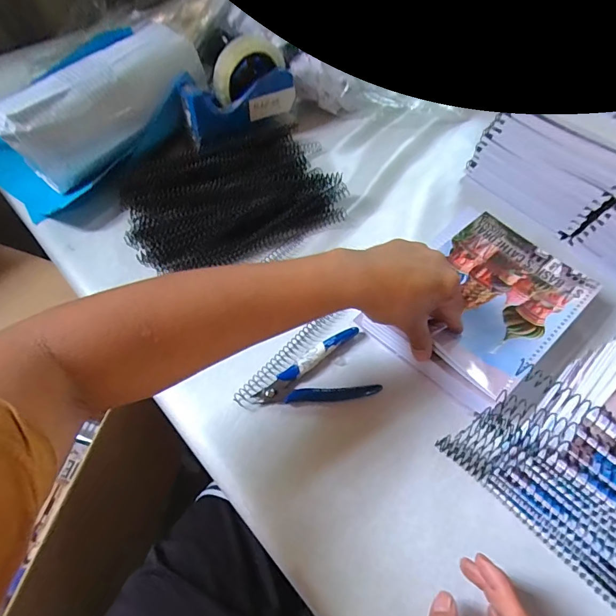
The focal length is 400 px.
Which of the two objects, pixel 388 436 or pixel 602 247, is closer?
pixel 388 436

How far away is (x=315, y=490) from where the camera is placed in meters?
0.34

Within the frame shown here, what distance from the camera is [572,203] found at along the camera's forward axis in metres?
0.47

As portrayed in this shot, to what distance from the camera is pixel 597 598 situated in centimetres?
30.1

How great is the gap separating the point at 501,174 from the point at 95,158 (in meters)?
0.51

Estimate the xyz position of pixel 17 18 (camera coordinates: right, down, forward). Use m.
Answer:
(-0.577, -0.575, 0.794)

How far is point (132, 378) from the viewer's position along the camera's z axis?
23.3cm

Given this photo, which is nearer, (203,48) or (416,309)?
(416,309)

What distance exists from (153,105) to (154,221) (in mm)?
169

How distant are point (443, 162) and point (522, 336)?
30.1 cm

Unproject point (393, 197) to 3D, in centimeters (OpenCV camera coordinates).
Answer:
(11.3, -14.6, 52.8)

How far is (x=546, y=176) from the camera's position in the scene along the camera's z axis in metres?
0.47

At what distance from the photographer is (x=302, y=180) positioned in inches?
20.38

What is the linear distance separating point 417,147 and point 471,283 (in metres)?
0.27

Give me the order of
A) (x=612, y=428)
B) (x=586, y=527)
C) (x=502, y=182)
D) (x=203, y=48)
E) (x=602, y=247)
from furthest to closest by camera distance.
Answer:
(x=203, y=48), (x=502, y=182), (x=602, y=247), (x=586, y=527), (x=612, y=428)

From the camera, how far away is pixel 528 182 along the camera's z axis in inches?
19.42

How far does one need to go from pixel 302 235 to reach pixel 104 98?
286 mm

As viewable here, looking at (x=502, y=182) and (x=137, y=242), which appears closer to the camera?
(x=137, y=242)

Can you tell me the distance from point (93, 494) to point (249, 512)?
0.716ft

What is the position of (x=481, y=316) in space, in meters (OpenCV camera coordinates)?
(0.172, 0.008, 0.395)

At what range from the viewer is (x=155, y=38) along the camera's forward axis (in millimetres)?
507

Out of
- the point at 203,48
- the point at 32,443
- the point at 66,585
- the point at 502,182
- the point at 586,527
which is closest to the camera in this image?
the point at 32,443

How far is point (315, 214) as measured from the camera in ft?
1.63
